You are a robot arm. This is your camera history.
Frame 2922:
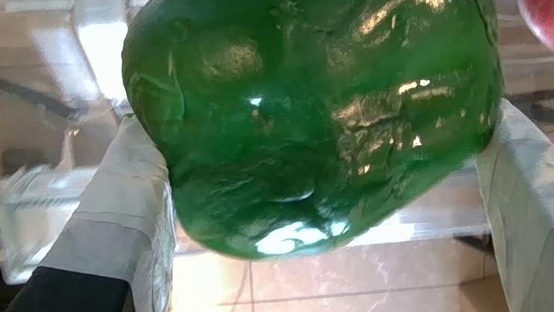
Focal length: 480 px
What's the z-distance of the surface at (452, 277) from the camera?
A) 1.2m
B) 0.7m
A

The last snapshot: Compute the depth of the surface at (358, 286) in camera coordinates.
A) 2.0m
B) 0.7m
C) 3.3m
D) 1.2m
D

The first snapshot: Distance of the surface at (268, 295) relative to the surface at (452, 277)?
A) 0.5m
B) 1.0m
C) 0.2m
A

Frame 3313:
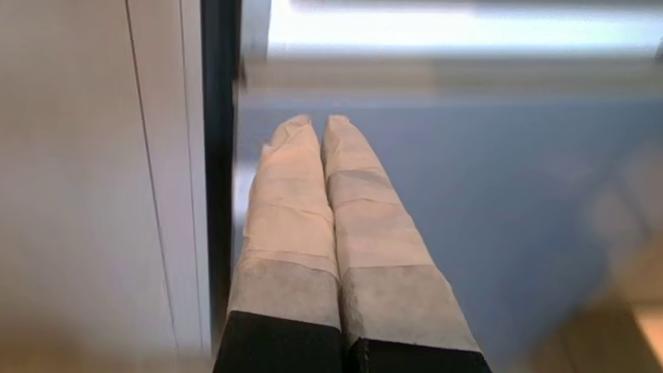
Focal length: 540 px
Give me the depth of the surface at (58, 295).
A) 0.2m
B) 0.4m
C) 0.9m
C

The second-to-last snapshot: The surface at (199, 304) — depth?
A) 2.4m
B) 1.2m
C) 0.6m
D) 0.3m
B

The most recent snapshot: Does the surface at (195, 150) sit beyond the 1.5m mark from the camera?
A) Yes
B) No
B

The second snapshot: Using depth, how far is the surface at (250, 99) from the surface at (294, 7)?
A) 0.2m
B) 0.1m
B

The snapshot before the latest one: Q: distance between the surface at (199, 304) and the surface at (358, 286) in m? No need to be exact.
0.4m

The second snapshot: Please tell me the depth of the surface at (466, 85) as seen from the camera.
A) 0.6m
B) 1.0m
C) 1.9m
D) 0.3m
A

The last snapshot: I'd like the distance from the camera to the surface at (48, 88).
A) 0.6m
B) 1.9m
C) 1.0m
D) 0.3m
A

